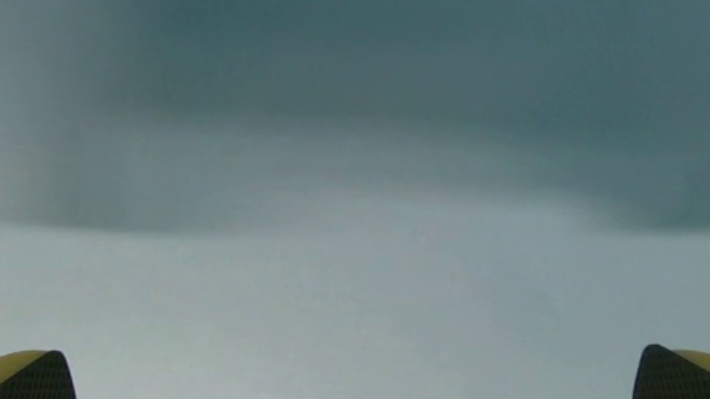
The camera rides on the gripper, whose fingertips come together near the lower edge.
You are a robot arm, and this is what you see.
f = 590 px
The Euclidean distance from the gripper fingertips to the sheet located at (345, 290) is 3.1 centimeters.
